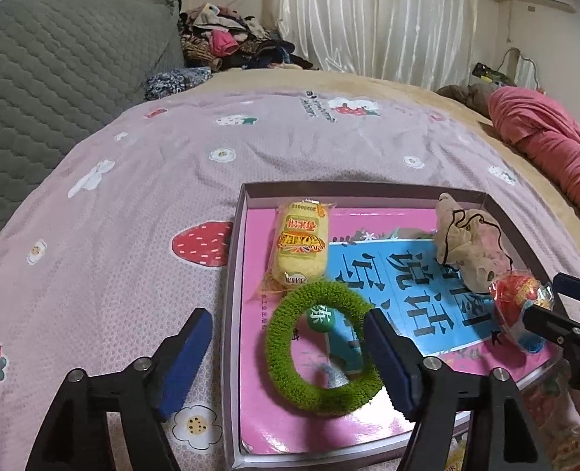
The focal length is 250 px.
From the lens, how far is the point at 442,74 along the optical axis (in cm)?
199.3

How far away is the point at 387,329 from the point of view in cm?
9.1

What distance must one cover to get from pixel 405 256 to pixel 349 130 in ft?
0.935

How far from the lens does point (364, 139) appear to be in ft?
1.252

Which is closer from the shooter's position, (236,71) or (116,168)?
(116,168)

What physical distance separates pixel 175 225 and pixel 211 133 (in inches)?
8.56

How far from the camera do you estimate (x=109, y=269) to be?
186 millimetres

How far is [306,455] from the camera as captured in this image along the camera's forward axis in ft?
0.339

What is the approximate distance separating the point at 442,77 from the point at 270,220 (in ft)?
9.836

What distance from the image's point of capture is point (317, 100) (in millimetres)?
565

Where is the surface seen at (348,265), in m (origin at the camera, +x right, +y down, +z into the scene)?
(0.048, 0.024, 0.206)

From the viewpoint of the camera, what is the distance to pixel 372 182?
9.81 inches

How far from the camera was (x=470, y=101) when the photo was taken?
3.482 ft

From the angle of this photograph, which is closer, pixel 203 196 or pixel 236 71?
pixel 203 196

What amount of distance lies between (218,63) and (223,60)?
3.9 centimetres

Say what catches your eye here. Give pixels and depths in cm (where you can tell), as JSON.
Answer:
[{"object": "shallow grey box", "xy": [236, 251], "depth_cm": 18.5}, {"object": "pink strawberry-print sheet", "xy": [129, 210], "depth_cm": 24.4}, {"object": "pink garment", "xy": [549, 144]}, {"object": "beige sheer pouch", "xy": [469, 247], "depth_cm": 17.1}, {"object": "grey quilted headboard", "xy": [47, 86]}, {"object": "yellow snack pack", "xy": [300, 249], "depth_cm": 18.3}]

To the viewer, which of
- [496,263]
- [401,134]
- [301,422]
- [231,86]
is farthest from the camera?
[231,86]

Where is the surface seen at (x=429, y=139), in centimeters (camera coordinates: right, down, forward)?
(27.0, -18.9, 41.8)
